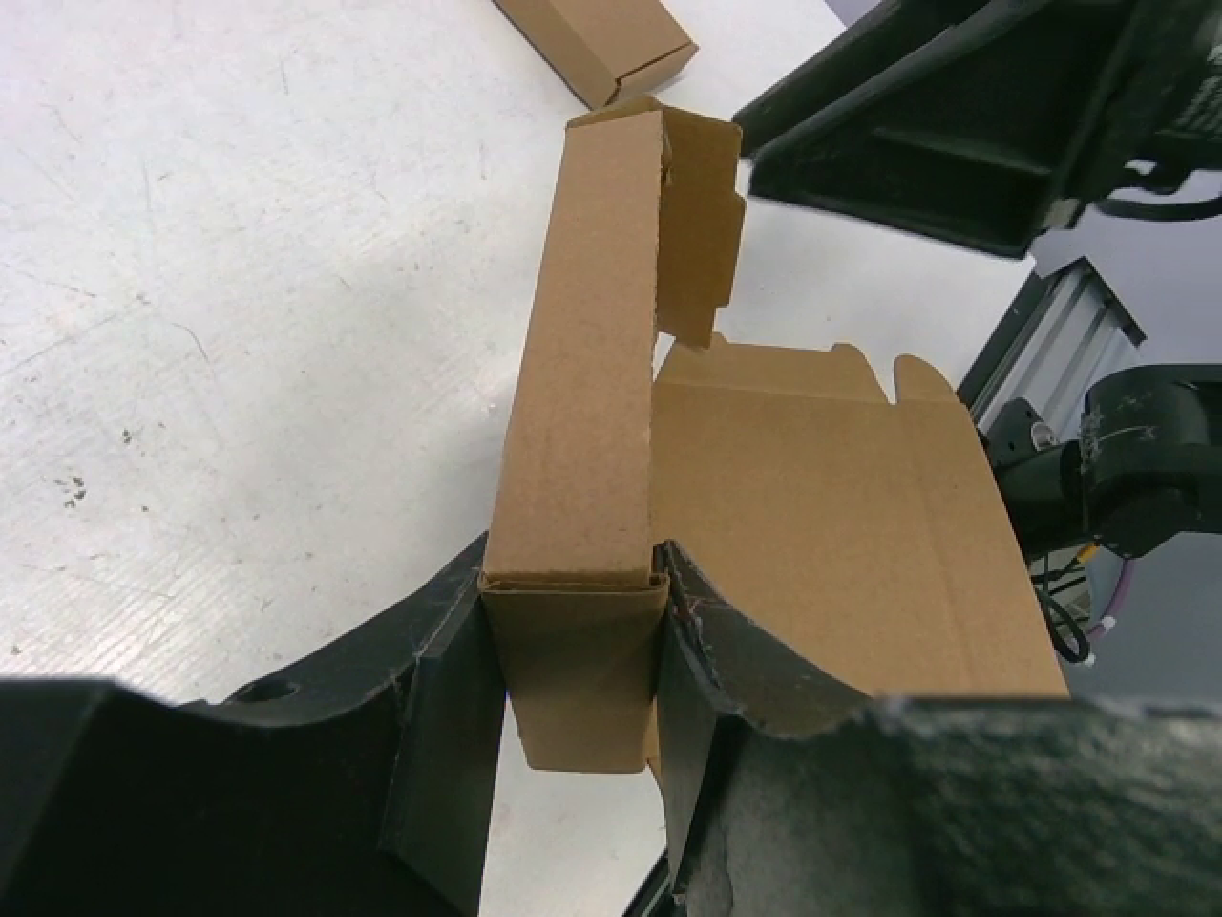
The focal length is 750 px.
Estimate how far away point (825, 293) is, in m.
0.486
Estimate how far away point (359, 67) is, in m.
0.376
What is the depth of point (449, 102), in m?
0.395
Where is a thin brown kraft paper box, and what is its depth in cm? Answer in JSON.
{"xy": [646, 209], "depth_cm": 15.2}
